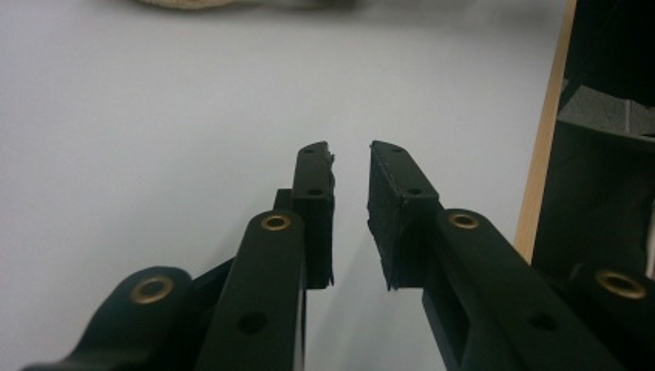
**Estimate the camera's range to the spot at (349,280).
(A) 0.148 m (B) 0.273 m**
A

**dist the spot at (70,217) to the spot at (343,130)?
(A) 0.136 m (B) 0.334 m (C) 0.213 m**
A

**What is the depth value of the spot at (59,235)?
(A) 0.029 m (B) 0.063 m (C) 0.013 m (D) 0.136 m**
D

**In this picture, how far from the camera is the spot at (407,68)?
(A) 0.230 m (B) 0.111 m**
A

